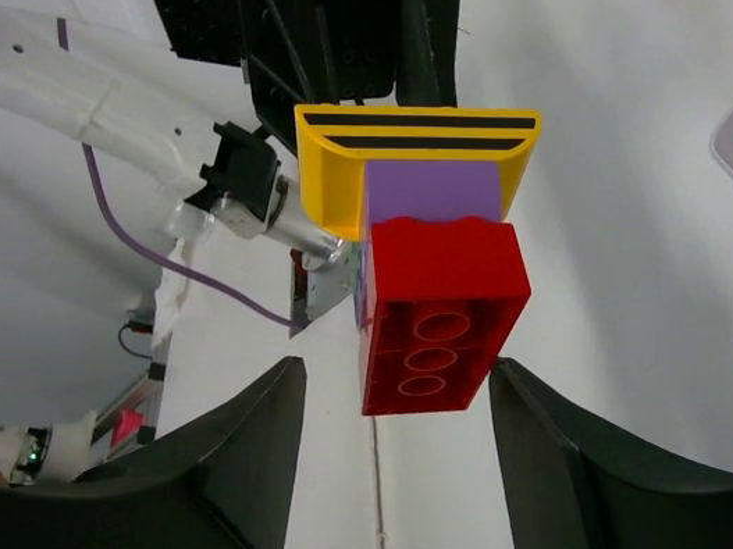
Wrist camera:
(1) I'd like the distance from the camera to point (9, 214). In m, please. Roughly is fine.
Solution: Roughly 1.12 m.
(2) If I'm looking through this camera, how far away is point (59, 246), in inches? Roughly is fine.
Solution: Roughly 47 in.
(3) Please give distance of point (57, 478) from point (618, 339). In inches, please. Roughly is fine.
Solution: Roughly 42 in.
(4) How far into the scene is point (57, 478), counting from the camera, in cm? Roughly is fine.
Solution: Roughly 102 cm.
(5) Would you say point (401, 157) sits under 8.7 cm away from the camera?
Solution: No.
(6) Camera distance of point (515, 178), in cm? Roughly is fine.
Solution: Roughly 14 cm.
